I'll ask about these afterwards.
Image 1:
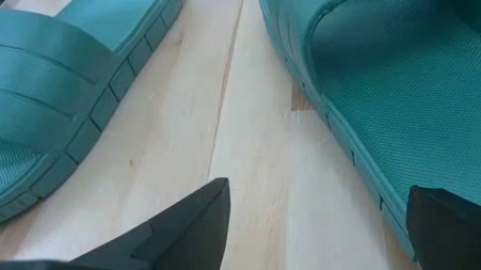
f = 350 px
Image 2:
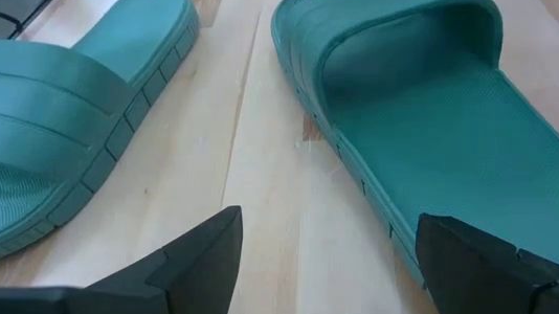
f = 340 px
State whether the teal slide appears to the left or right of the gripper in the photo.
left

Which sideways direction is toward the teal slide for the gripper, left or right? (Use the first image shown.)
left

